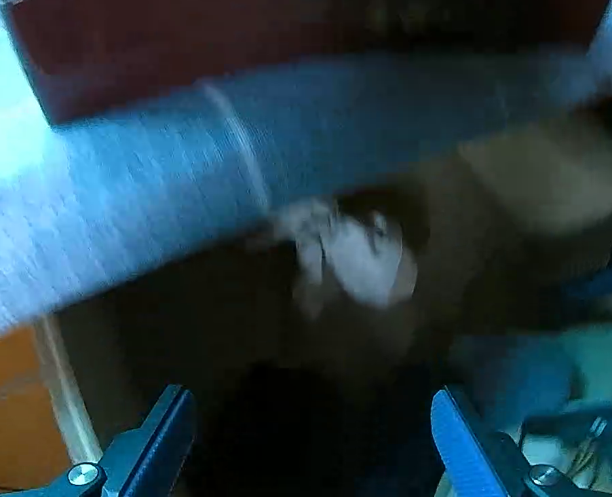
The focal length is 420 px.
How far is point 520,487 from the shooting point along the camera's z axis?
0.199 ft

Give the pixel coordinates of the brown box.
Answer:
(294,0)

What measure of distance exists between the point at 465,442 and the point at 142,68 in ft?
0.436

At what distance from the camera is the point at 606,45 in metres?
0.196

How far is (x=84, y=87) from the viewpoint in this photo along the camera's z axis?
0.108 metres

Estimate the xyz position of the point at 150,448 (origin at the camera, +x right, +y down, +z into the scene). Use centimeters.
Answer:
(-3.3, 4.1, 7.6)

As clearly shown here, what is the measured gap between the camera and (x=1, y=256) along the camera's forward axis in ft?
0.314

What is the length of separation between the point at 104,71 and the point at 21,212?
4.8 cm

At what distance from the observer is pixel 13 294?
9.6 centimetres

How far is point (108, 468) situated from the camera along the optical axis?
68 millimetres

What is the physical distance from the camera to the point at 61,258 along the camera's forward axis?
10.1 centimetres

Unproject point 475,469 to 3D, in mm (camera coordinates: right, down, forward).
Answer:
(35, 45, 72)

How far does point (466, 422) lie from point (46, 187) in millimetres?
125

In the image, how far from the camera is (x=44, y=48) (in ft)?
0.308
